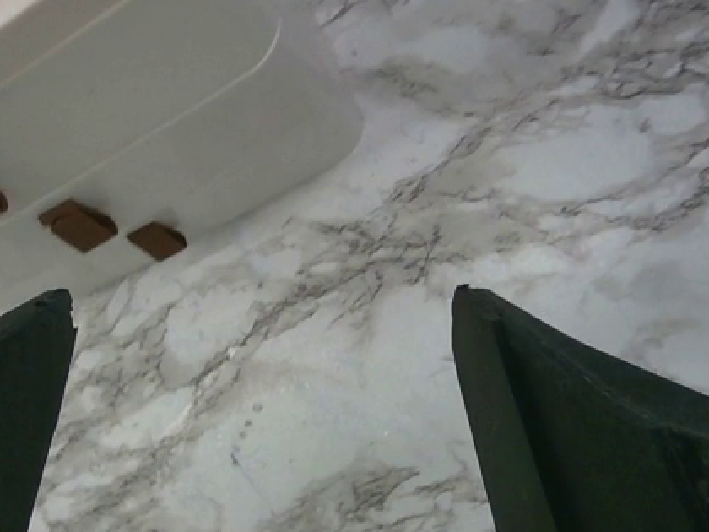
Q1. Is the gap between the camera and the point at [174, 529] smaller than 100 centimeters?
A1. yes

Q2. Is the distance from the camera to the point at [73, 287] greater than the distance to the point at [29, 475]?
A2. yes

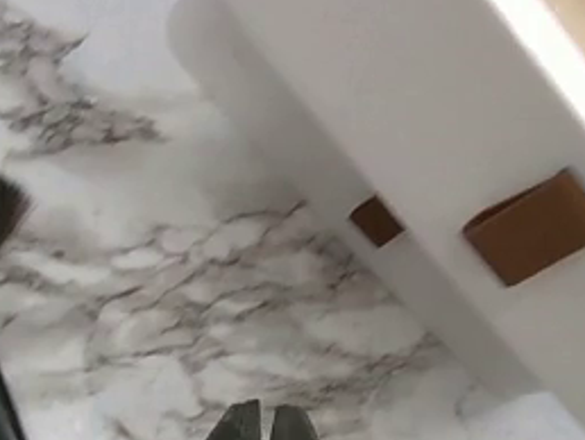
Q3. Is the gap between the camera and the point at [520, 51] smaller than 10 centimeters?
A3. no

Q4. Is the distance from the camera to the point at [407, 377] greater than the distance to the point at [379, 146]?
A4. yes

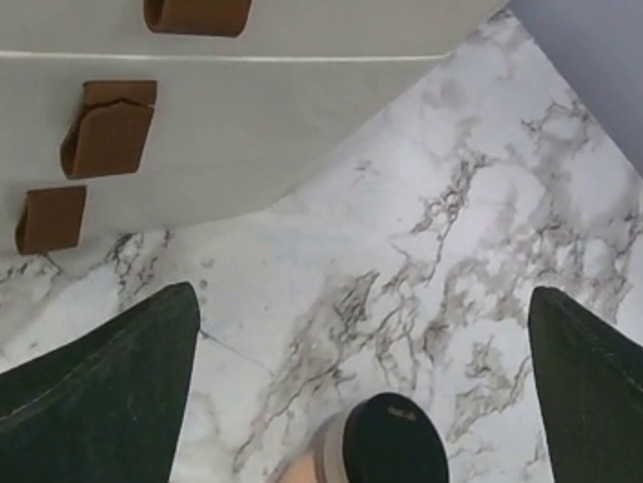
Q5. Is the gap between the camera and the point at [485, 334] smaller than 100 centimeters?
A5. yes

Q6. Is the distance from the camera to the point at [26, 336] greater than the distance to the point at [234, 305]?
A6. no

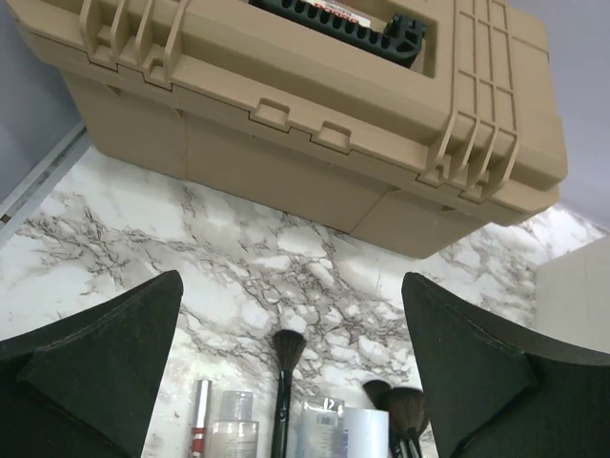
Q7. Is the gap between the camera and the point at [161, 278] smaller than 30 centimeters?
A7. yes

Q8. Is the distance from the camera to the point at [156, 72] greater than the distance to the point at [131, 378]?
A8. yes

